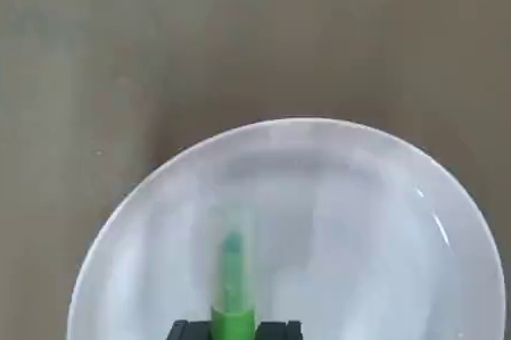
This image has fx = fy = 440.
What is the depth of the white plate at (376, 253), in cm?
18.3
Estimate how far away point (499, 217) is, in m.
0.21
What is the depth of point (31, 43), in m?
0.17
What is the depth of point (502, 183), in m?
0.20
